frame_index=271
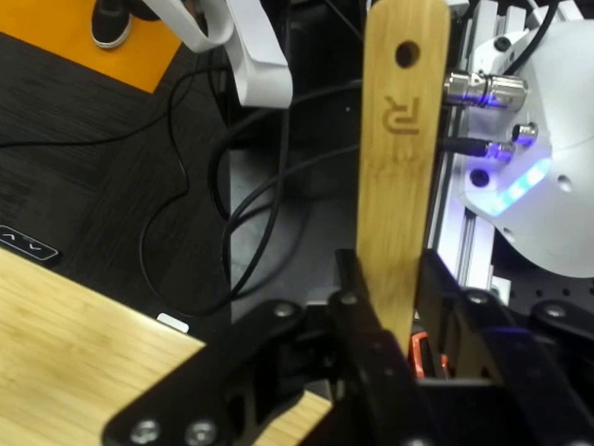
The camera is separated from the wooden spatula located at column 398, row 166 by 0.143 meters.
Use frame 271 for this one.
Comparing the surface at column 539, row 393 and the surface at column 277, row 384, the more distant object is the surface at column 277, row 384.
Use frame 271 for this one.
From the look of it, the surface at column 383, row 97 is 0.135 meters from the camera.
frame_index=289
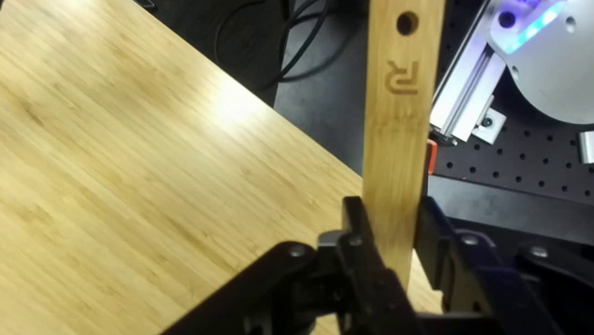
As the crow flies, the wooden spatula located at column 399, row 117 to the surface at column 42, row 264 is 0.350 meters.
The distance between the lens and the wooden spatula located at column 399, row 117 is 0.142 meters.
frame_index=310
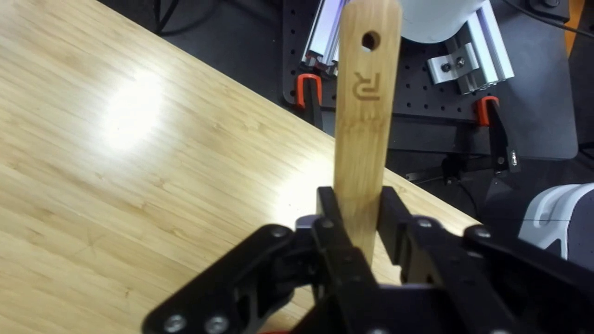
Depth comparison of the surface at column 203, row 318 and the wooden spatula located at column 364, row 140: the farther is the wooden spatula located at column 364, row 140.
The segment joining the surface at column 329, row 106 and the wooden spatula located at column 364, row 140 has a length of 0.255 meters.
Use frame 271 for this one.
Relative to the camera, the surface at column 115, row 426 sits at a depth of 0.082 meters.
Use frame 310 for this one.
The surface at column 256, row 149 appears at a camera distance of 0.292 meters.
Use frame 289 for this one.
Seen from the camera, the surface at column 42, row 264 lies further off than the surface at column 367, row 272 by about 0.258 meters.
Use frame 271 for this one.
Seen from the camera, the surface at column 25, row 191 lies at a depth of 1.218 meters.
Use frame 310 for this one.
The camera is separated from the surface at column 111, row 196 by 0.259 meters.
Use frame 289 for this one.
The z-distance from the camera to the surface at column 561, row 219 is 0.438 meters.
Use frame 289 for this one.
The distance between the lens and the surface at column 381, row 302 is 0.090 meters.
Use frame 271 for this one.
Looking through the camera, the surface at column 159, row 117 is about 1.291 meters away.
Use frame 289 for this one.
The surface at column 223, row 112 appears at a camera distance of 0.364 meters.
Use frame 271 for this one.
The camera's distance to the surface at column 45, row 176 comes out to 1.232 meters.
